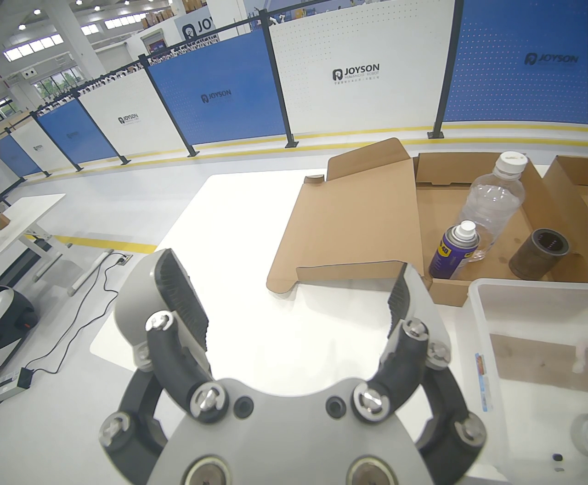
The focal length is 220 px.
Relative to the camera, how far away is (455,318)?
12.51 inches

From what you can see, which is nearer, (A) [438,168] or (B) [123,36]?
(A) [438,168]

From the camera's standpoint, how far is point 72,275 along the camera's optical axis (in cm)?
184.2

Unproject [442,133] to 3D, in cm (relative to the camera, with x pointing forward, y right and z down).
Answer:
(201.7, 145.9, -113.3)

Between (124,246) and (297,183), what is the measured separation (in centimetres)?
207.8

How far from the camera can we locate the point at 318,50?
1.819 m

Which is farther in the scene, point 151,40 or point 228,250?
point 151,40

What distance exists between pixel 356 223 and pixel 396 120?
7.452 ft

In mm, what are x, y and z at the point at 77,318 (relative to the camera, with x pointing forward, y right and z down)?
(1499, -1539, 478)

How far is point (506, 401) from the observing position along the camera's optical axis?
0.796 ft

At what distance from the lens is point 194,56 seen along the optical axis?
6.825 ft

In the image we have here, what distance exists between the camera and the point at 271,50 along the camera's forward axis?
6.236 feet

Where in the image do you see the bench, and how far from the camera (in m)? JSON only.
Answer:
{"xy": [230, 230], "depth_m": 0.555}

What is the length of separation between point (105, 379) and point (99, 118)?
12.076ft

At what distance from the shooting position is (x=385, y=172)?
48.1 centimetres

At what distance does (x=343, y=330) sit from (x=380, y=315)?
2.48 inches

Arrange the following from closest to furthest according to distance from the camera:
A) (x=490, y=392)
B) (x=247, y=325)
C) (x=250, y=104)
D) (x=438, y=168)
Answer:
1. (x=490, y=392)
2. (x=247, y=325)
3. (x=438, y=168)
4. (x=250, y=104)

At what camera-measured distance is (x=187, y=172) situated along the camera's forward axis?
2.696 meters
